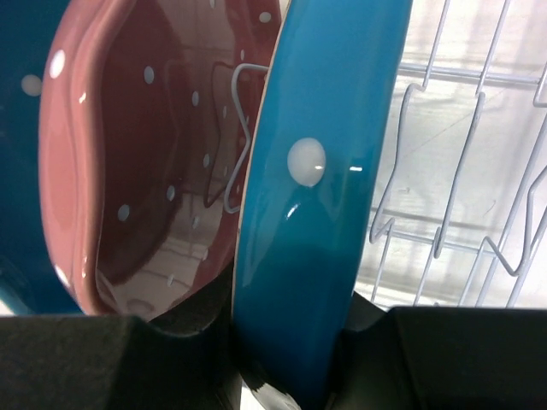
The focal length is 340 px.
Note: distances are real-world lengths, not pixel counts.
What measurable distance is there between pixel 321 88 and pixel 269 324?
0.052m

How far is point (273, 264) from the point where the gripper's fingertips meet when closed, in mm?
78

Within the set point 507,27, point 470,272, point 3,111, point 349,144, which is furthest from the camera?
point 470,272

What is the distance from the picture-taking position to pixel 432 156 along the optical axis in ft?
0.778

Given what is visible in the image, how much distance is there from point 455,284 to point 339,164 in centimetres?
24.1

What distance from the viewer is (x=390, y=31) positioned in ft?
0.212

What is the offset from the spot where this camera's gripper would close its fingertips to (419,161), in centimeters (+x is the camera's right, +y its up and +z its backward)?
(10.4, 5.7, -9.2)

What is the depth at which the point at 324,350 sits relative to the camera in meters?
0.074

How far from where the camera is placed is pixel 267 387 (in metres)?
0.082

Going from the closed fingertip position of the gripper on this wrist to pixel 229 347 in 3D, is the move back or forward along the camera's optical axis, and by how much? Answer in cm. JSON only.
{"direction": "back", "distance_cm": 6.4}

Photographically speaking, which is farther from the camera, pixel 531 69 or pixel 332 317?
pixel 531 69

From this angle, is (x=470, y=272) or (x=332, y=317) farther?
(x=470, y=272)

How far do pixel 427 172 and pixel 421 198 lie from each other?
0.019 metres

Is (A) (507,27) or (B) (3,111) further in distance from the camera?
(A) (507,27)

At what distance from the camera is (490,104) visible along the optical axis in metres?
0.220

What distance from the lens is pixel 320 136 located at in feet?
0.219

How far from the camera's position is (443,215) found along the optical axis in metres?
0.247

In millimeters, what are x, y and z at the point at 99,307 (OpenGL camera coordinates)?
(-48, -27, -89)

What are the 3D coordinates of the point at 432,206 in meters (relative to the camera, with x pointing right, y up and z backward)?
(0.114, 0.001, -0.247)

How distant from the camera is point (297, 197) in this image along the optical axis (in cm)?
6.9

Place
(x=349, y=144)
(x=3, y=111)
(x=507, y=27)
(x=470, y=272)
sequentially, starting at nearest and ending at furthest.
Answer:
1. (x=349, y=144)
2. (x=3, y=111)
3. (x=507, y=27)
4. (x=470, y=272)

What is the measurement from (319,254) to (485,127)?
0.698 feet

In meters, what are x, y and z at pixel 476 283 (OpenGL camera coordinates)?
(0.153, -0.058, -0.256)

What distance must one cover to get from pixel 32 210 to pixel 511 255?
29.0 cm

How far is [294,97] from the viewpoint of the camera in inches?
2.67

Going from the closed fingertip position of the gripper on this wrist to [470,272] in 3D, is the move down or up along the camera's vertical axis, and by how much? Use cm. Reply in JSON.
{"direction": "down", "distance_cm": 2.6}
